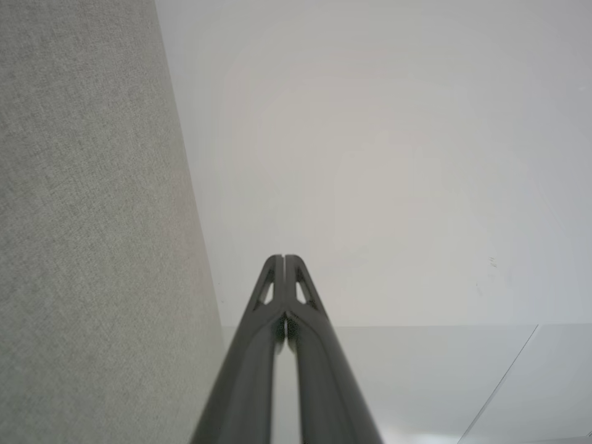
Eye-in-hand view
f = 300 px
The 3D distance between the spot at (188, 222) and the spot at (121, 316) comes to 0.145 meters.
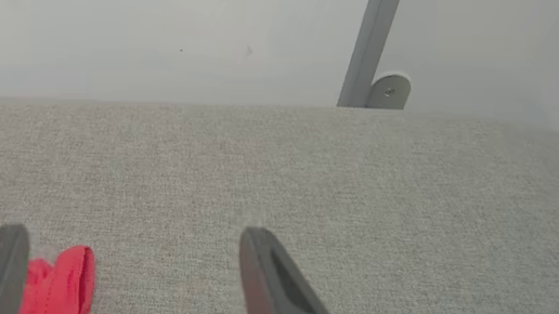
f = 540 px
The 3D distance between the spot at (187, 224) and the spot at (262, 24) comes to 0.311 meters.
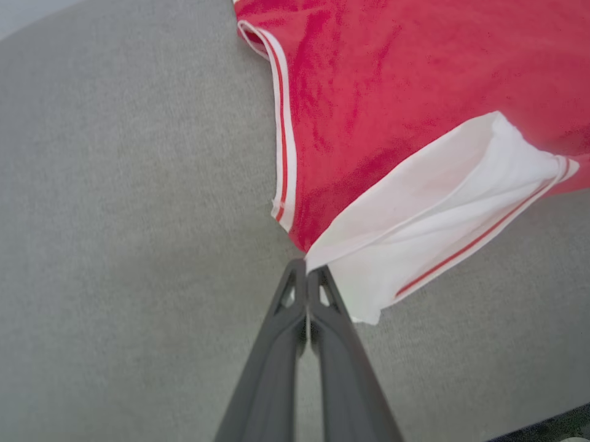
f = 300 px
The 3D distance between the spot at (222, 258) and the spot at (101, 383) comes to 0.136 meters.
